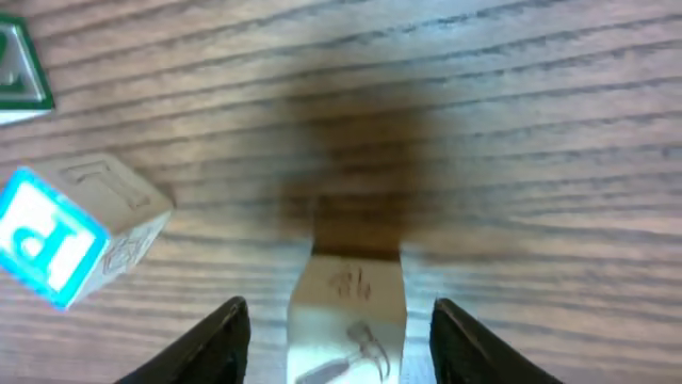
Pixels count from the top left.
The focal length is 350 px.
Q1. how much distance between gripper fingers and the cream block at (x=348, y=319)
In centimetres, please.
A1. About 1.1cm.

